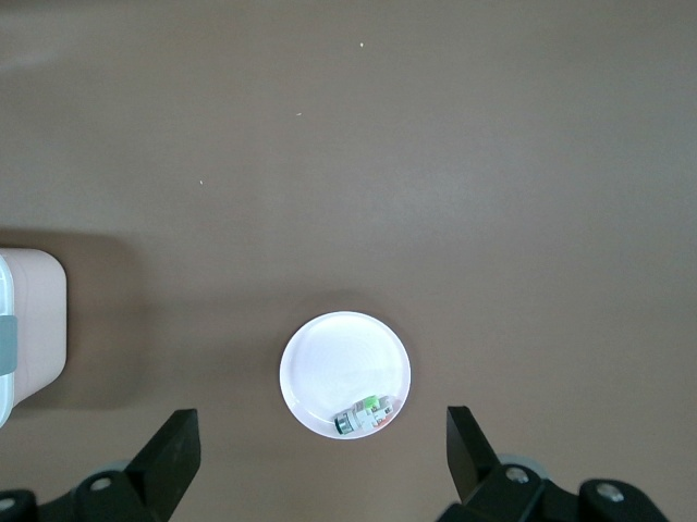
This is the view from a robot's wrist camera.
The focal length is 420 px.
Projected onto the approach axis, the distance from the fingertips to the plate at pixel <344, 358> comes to 42.9cm.
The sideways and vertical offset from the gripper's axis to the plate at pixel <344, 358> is 0.6cm right and 12.8cm down.
